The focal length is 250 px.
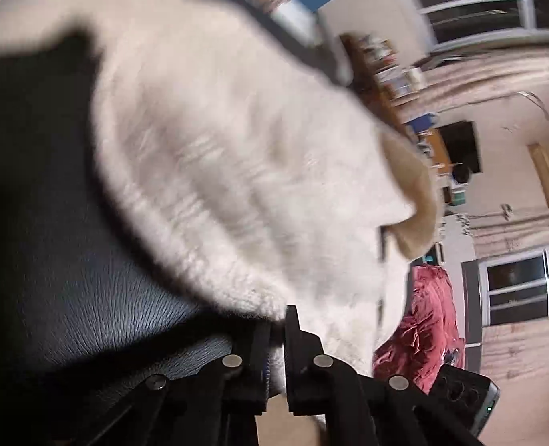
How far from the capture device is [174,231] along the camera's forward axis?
0.108 m

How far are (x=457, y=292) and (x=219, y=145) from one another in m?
2.904

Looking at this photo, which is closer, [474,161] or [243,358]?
[243,358]

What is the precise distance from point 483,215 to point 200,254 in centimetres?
317.1

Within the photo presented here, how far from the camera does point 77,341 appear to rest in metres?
0.066

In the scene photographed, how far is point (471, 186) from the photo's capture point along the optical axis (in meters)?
2.191

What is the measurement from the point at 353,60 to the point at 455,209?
87.57 inches

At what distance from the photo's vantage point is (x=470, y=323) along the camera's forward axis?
190.3 centimetres

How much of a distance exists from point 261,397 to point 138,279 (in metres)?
0.071

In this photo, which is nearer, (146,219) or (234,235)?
(146,219)

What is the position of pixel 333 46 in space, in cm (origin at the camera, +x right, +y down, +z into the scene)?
(18.6, -57.6, 63.0)

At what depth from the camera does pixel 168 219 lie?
4.23 inches

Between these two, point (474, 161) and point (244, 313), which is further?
point (474, 161)

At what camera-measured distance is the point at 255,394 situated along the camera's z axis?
0.062m

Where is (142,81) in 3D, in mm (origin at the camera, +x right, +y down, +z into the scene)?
(-75, -84, 111)

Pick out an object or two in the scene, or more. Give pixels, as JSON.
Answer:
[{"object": "black chair seat", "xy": [42, 223]}]

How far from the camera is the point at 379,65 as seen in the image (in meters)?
1.040

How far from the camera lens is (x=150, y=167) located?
109 mm
